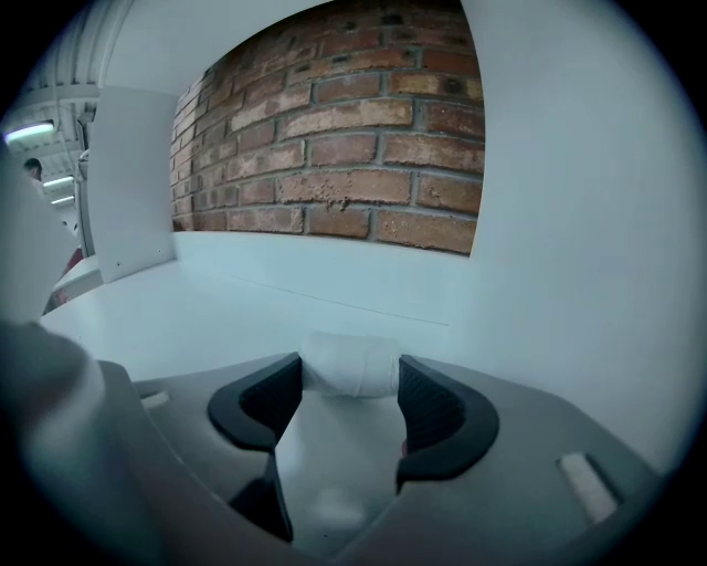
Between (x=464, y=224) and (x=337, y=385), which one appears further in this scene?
(x=464, y=224)

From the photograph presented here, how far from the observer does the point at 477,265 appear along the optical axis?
5.46 inches

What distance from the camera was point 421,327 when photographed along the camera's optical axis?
0.630 ft

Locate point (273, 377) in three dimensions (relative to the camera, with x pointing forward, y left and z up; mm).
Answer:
(65, 36, -45)

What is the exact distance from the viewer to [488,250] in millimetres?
121

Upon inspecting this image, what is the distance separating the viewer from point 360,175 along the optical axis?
0.761 ft

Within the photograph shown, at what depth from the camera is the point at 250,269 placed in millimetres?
252

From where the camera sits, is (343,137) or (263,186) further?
(263,186)

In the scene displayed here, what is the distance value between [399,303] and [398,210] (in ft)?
0.457

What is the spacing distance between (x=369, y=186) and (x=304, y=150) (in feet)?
0.441

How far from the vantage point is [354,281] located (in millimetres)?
202

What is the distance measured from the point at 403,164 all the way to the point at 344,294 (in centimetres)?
20.5

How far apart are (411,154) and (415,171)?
0.027 meters

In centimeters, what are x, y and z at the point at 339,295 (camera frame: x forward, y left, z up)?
(21.4, 1.8, -2.2)

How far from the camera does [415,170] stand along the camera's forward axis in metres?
0.208

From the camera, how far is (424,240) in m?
0.240

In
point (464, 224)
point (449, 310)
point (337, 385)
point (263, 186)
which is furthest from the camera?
point (263, 186)
